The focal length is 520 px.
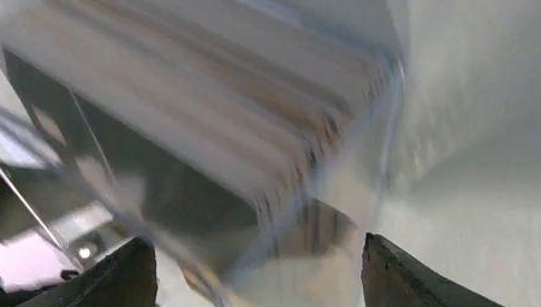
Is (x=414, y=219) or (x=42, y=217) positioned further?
(x=42, y=217)

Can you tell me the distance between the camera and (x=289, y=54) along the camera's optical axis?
11.7cm

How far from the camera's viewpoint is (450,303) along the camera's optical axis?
0.298 ft

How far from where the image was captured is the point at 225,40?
0.122 metres

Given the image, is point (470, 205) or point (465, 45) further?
point (470, 205)

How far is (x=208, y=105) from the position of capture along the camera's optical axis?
110 mm

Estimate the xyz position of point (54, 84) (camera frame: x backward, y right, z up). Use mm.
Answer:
(-122, -51, 16)

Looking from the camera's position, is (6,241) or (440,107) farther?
(6,241)

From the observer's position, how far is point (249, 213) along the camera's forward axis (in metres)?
0.098

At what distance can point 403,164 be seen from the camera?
0.132 m

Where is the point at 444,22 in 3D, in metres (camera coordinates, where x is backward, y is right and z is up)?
(-0.098, 0.032, 0.024)

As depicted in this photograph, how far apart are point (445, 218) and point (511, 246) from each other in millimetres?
17

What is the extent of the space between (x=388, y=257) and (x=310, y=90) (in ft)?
0.141

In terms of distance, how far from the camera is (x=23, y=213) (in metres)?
0.228

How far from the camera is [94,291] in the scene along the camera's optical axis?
9.6cm

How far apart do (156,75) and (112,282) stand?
0.046 meters

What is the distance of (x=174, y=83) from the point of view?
115 mm

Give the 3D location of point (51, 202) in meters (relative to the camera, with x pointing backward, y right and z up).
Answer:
(-0.225, -0.097, -0.022)

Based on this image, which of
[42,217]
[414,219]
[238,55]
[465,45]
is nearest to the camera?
[465,45]

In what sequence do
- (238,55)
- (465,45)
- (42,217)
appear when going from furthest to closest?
1. (42,217)
2. (238,55)
3. (465,45)

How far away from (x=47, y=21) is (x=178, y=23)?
3.5cm

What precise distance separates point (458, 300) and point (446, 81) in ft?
0.142

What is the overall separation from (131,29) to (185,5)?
1.5cm
